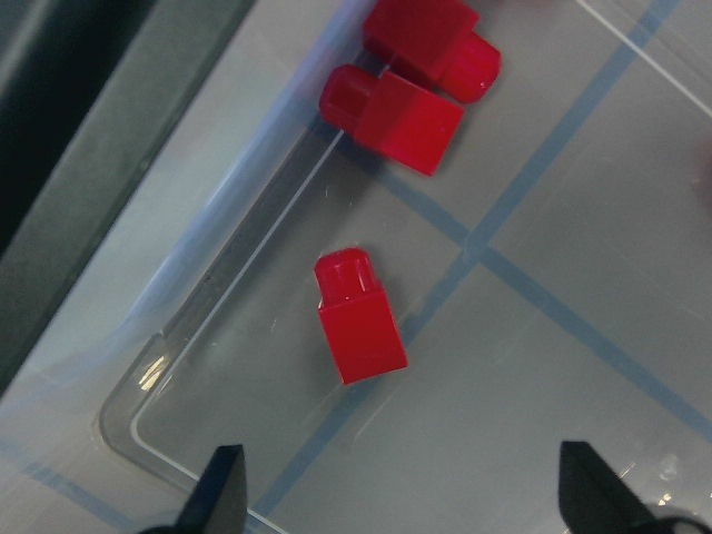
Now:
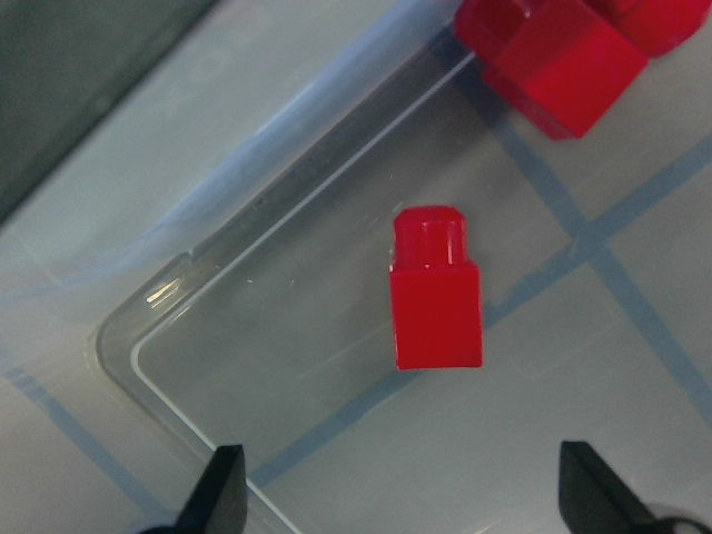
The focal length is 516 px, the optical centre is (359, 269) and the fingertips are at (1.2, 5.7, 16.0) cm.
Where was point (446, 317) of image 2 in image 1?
[370, 334]
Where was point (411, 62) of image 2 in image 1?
[301, 142]
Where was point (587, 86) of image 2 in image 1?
[425, 137]
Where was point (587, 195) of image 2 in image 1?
[463, 211]
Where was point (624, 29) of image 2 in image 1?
[444, 89]
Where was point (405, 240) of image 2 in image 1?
[325, 282]
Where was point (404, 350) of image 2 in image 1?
[345, 368]
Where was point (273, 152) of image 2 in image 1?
[205, 240]
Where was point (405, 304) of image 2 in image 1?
[336, 332]
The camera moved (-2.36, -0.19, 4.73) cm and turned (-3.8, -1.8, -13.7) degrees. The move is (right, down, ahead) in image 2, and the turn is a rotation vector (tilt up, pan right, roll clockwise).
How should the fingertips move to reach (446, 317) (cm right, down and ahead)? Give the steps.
Same point in image 1: (370, 334)
Lens distortion: small
With the camera's turn undone = (370, 334) rotated by (3.8, 1.8, 13.7) degrees = (374, 302)
Shift in x = 374 − 446 = -72 px
Pixels from centre = 374 − 359 = 15 px
Depth = (focal length × move right − pixels from centre × move ahead) / shift = (516 × (-2.36) − 15 × 4.73) / (-72) = (-1217.76 − 70.95) / (-72) = -1288.71 / (-72) = 17.9 cm
Right of the camera = (x − centre x) × depth / focal length = (446 − 359) × 17.9 / 516 = 3.0 cm
Down from the camera = (y − centre y) × depth / focal length = (317 − 269) × 17.9 / 516 = 1.7 cm
Offset = (right, down, depth) − fingertips = (3.0, 1.7, 17.9) − (1.2, 5.7, 16.0) = (1.8, -4.0, 1.9) cm
If I closed now, would that point be between the fingertips? no
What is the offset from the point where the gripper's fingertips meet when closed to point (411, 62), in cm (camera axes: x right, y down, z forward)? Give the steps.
Same point in image 1: (301, 142)
Lens distortion: small
With the camera's turn undone = (301, 142) rotated by (3.8, 1.8, 13.7) degrees = (353, 97)
Shift in x = 353 − 411 = -58 px
Pixels from centre = 353 − 359 = -6 px
Depth = (focal length × move right − pixels from centre × move ahead) / shift = (516 × (-2.36) − (-6) × 4.73) / (-58) = (-1217.76 − (-28.38)) / (-58) = -1189.38 / (-58) = 20.5 cm
Right of the camera = (x − centre x) × depth / focal length = (411 − 359) × 20.5 / 516 = 2.1 cm
Down from the camera = (y − centre y) × depth / focal length = (62 − 269) × 20.5 / 516 = -8.2 cm
Offset = (right, down, depth) − fingertips = (2.1, -8.2, 20.5) − (1.2, 5.7, 16.0) = (0.9, -13.9, 4.5) cm
If I closed now, would that point be between the fingertips? no
